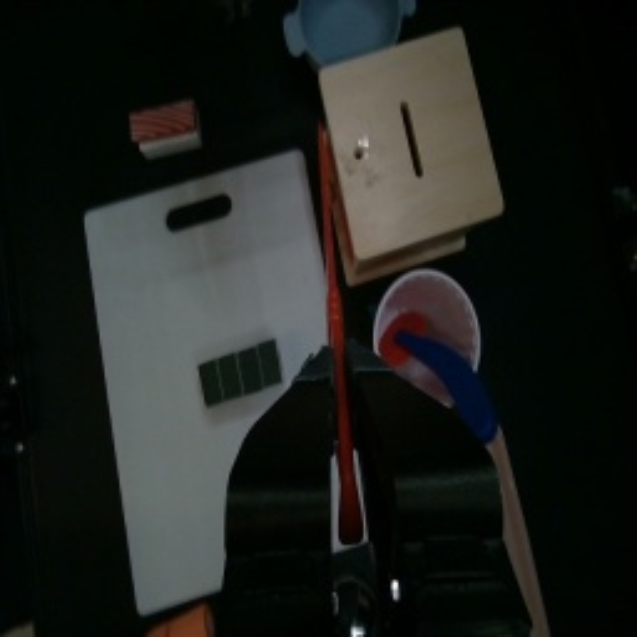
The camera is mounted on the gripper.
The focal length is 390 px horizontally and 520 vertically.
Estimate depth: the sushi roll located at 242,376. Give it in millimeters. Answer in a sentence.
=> Looking through the camera, the sushi roll located at 242,376 is about 458 millimeters away.
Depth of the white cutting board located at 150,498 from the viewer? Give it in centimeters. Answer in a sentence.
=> From the lens, the white cutting board located at 150,498 is about 45.2 centimeters away.
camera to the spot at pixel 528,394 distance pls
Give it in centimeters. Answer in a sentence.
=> From the lens, the spot at pixel 528,394 is about 47.3 centimeters away.
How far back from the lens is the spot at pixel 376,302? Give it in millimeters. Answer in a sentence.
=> From the lens, the spot at pixel 376,302 is about 475 millimeters away.
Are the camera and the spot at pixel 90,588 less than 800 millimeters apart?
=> yes
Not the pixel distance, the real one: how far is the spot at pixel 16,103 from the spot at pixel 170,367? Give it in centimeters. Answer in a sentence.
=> Measured point to point, the spot at pixel 16,103 and the spot at pixel 170,367 are 31.8 centimeters apart.
